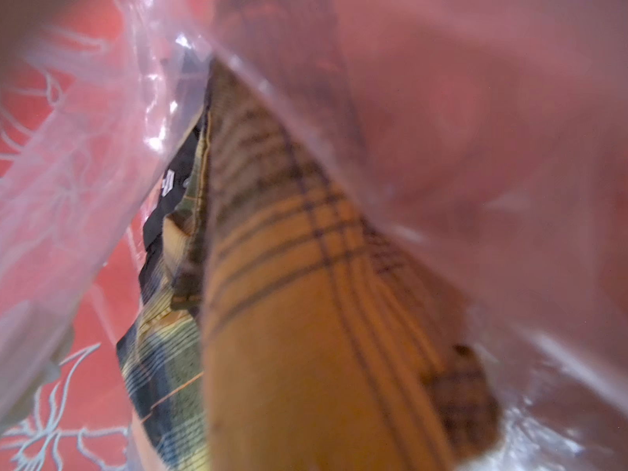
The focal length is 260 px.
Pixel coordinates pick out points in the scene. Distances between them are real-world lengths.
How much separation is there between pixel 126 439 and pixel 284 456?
73.5 cm

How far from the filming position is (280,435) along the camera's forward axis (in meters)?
0.06

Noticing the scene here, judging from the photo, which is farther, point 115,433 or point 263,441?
point 115,433

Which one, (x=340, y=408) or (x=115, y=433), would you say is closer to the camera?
(x=340, y=408)

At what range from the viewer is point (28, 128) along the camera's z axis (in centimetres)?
49.9

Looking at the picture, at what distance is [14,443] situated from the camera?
47.1 centimetres

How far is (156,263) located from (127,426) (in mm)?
523

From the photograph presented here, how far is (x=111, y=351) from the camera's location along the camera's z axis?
0.56 metres

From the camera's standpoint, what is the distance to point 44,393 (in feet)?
1.64

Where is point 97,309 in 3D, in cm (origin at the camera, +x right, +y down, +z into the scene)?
(-46.6, 14.9, 56.2)

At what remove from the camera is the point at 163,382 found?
0.22 metres

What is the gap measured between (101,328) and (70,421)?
164 mm

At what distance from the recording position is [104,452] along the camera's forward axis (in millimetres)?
538

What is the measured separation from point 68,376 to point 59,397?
1.41 inches

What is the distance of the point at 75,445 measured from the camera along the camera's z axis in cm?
51.4

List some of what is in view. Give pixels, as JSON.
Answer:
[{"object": "yellow checked shirt", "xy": [307, 346]}]

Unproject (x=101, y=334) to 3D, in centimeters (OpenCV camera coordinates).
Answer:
(-45.7, 19.8, 56.0)
